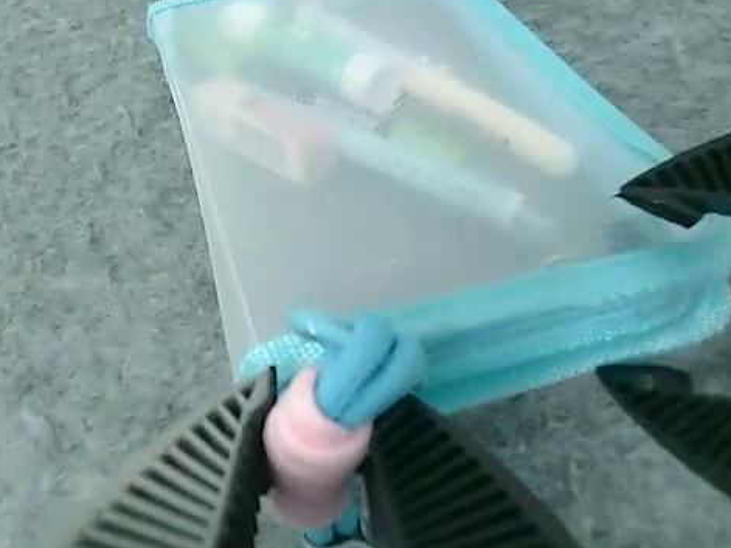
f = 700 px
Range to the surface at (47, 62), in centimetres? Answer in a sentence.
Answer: The surface at (47, 62) appears at a camera distance of 29.6 cm.
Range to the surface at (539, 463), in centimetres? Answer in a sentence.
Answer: The surface at (539, 463) appears at a camera distance of 18.7 cm.
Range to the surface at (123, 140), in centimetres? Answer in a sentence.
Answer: The surface at (123, 140) appears at a camera distance of 26.6 cm.
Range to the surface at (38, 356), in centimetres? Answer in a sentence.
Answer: The surface at (38, 356) appears at a camera distance of 22.4 cm.
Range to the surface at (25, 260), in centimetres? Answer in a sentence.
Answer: The surface at (25, 260) appears at a camera distance of 24.4 cm.
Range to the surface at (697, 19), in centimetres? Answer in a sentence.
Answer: The surface at (697, 19) appears at a camera distance of 26.1 cm.
